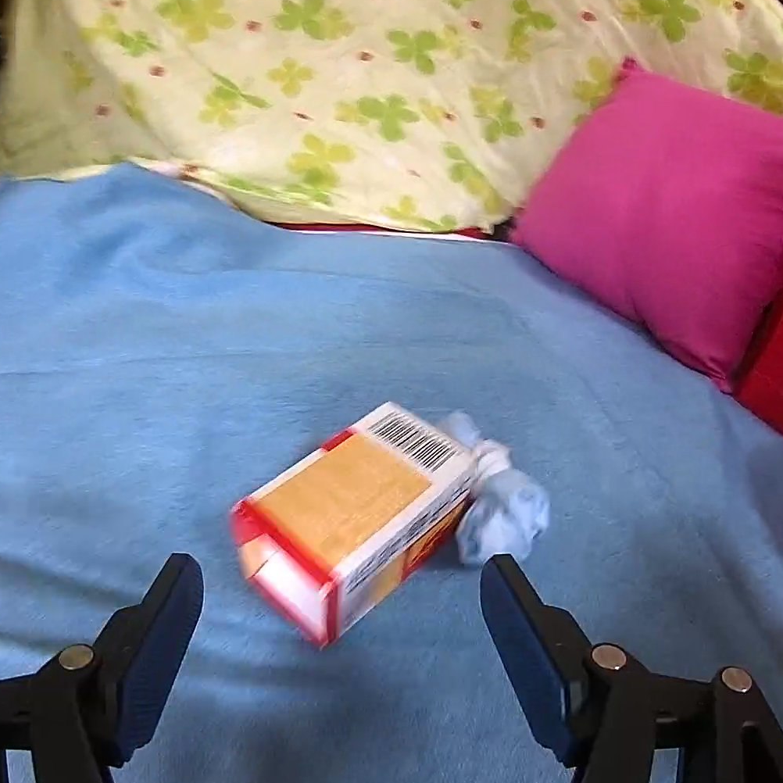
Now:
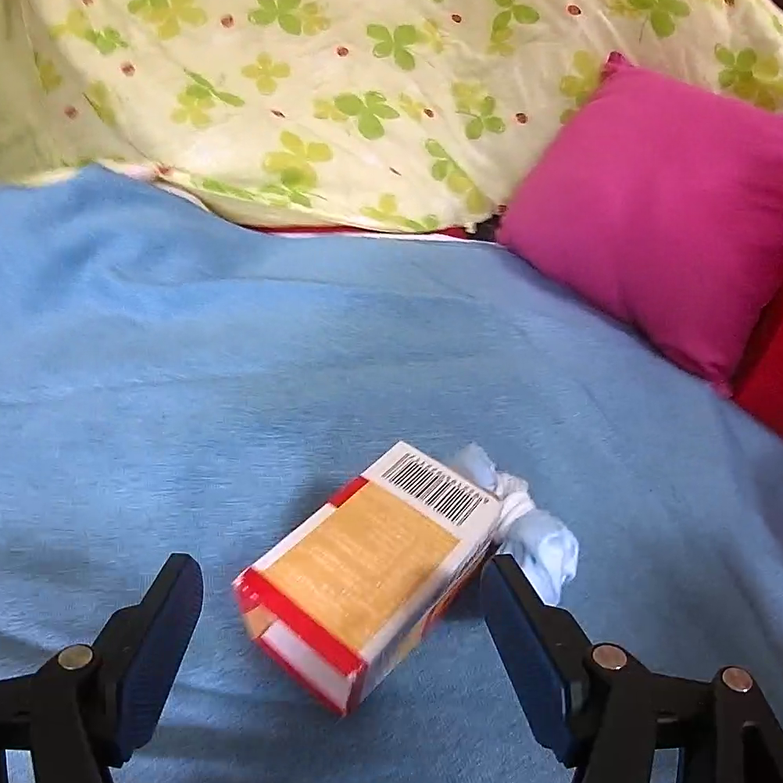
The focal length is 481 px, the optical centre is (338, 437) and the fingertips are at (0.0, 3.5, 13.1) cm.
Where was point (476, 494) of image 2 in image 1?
[452, 446]
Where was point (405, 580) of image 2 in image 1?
[381, 512]
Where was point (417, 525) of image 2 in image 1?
[396, 469]
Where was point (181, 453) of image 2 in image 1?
[198, 416]
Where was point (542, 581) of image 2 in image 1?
[515, 535]
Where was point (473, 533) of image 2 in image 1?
[446, 478]
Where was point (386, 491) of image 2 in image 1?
[370, 441]
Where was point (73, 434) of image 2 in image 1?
[101, 399]
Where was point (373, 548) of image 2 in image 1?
[355, 486]
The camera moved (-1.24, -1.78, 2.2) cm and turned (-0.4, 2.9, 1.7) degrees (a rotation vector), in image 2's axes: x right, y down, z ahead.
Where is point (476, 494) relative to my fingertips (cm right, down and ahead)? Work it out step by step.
Match in image 1: (452, 446)
Lens distortion: small
Corrected for the turn = (452, 446) rotated by (0.4, -2.9, -1.7) degrees = (427, 440)
Disparity in y = 440 - 494 = -54 px
Pixels from centre = 440 - 437 = 3 px
Depth = (focal length · move down - pixels from centre · move ahead) / disparity = (481 · (-1.78) - 3 · 2.2) / (-54) = (-856.18 - 6.6) / (-54) = -862.78 / (-54) = 16.0 cm
Right of the camera ≈ 4.7 cm
Down from the camera ≈ 2.0 cm
From the fingertips = (right, down, depth) - fingertips = (4.7, 2.0, 16.0) - (0.0, 3.5, 13.1) = (4.7, -1.5, 2.9) cm
Would closing now pinch that exact spot? no
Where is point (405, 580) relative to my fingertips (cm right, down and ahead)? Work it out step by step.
Match in image 1: (381, 512)
Lens distortion: small
Corrected for the turn = (381, 512) rotated by (0.4, -2.9, -1.7) degrees = (359, 507)
Disparity in y = 507 - 580 = -73 px
Pixels from centre = 507 - 437 = 70 px
Depth = (focal length · move down - pixels from centre · move ahead) / disparity = (481 · (-1.78) - 70 · 2.2) / (-73) = (-856.18 - 154) / (-73) = -1010.18 / (-73) = 13.8 cm
Right of the camera ≈ 2.0 cm
Down from the camera ≈ 4.3 cm
From the fingertips = (right, down, depth) - fingertips = (2.0, 4.3, 13.8) - (0.0, 3.5, 13.1) = (2.0, 0.8, 0.7) cm
Would closing now pinch that exact spot? maybe
